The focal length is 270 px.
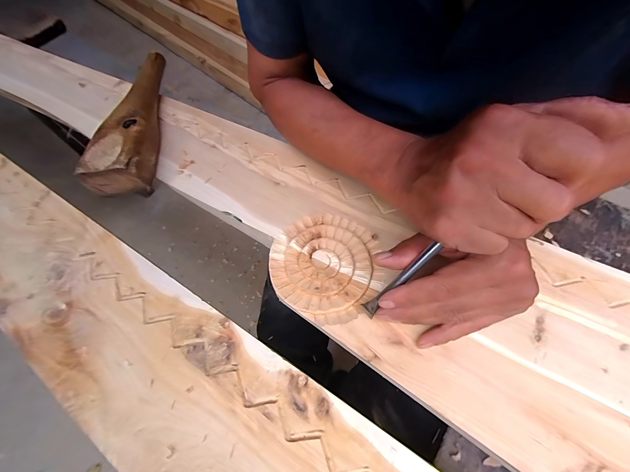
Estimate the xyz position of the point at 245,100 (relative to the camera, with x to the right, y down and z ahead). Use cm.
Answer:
(-36.2, -70.8, 139.7)

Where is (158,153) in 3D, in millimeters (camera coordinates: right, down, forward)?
(-211, -111, 362)

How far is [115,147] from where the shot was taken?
0.319 meters

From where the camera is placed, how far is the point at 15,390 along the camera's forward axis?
0.859 meters

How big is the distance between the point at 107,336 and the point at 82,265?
9.2cm

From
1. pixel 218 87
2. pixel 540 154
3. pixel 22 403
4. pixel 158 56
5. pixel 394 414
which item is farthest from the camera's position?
pixel 218 87

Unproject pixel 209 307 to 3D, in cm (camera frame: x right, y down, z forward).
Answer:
(-10.4, 7.0, 26.4)

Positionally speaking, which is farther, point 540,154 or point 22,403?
point 22,403

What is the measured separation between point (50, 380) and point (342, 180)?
0.348 m

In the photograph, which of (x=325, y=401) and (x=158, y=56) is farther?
(x=158, y=56)

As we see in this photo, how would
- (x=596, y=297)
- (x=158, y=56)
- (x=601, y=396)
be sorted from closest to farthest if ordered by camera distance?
(x=601, y=396)
(x=596, y=297)
(x=158, y=56)

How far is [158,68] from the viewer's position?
435mm

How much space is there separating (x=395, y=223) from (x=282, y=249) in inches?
5.04

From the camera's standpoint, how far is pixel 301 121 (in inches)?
12.09

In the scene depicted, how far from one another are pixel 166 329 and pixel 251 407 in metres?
0.110

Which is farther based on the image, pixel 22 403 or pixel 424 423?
pixel 22 403

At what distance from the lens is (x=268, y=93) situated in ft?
1.066

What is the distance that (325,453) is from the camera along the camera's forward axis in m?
0.206

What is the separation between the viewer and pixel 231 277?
92.8 cm

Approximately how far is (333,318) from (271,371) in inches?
2.84

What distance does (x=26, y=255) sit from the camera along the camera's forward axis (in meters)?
0.301

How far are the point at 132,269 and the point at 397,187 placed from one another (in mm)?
282

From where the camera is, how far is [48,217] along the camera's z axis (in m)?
0.330
